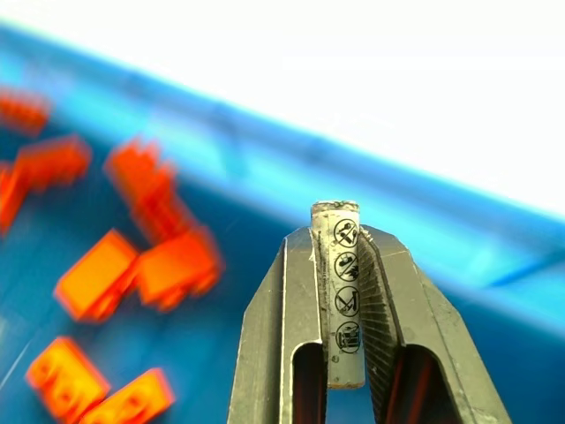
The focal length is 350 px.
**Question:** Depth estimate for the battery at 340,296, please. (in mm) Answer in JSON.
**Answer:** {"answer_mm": 88}

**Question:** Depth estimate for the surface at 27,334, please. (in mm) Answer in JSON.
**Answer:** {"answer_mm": 158}

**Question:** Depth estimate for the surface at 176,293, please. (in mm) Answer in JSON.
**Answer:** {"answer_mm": 159}

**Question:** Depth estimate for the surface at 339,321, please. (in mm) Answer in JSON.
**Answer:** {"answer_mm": 86}

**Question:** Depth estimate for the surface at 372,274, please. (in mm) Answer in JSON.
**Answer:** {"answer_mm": 74}

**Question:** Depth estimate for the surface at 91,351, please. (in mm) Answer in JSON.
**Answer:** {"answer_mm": 154}

